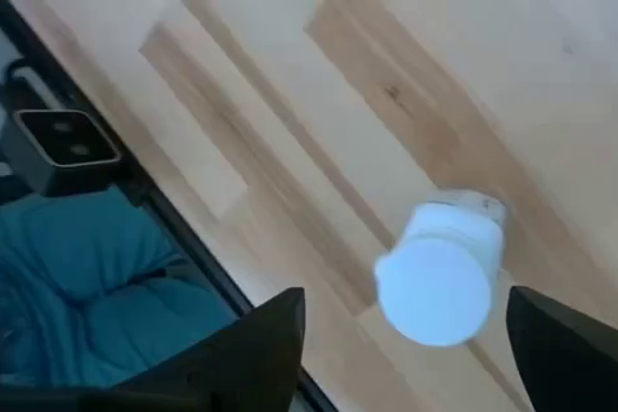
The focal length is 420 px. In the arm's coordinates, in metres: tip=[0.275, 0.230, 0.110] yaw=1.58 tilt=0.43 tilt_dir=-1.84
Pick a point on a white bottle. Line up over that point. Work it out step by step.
White bottle: at (437, 272)
Spot straight below the gripper: (435, 272)
Gap right in the picture: about 0.000 m
Gap up in the picture: about 0.000 m
Picture right, in the arm's axes = (cos(yaw), sin(yaw)) = (cos(1.58), sin(1.58)) = (-0.009, 1.000)
Picture up, in the arm's axes = (-sin(yaw), cos(yaw)) = (-1.000, -0.009)
Move = gap right * picture right + gap up * picture up = 0.000 * (-0.009, 1.000) + 0.000 * (-1.000, -0.009) = (0.000, 0.000) m
Goal = tip + move = (0.275, 0.230) + (0.000, 0.000) = (0.275, 0.230) m
Distance to move = sqrt(0.000^2 + 0.000^2) = 0.000 m
Lined up before the move (within 0.02 m)? 0.000 < 0.02, so yes
